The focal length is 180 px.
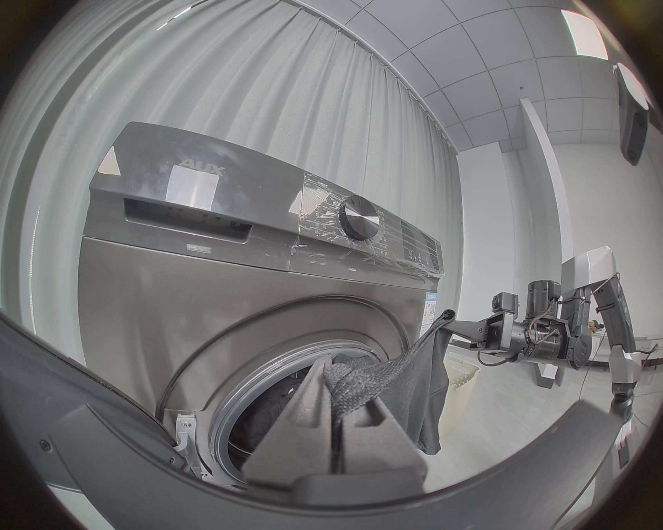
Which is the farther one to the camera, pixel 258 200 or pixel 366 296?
pixel 366 296

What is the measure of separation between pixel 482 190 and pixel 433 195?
1317 mm

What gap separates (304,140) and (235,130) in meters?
0.335

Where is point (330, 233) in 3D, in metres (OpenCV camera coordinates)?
(0.000, -0.036, 0.204)

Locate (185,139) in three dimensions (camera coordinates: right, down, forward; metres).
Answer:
(-0.141, -0.122, 0.122)

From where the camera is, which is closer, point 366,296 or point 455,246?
point 366,296

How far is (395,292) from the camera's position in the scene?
0.286 meters

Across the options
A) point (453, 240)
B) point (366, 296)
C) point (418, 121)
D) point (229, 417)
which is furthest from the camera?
point (453, 240)

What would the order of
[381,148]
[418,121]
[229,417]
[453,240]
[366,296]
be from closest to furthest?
1. [229,417]
2. [366,296]
3. [381,148]
4. [418,121]
5. [453,240]

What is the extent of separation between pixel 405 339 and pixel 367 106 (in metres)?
1.529

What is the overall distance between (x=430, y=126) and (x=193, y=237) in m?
2.778

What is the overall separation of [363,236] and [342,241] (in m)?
0.027

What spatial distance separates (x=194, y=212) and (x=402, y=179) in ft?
4.740

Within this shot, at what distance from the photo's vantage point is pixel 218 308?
0.484ft

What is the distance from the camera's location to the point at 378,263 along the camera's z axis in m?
0.256

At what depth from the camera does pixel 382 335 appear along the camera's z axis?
0.943 ft

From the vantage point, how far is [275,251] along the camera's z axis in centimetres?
17.4

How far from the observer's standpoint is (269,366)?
180 millimetres

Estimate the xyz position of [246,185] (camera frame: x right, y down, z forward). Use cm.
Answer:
(-8.1, -7.7, 15.4)

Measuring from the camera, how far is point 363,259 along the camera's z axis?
0.237 meters

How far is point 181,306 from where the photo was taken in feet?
0.423

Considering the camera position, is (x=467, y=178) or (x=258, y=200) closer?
(x=258, y=200)

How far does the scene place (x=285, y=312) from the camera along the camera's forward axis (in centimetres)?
19.1
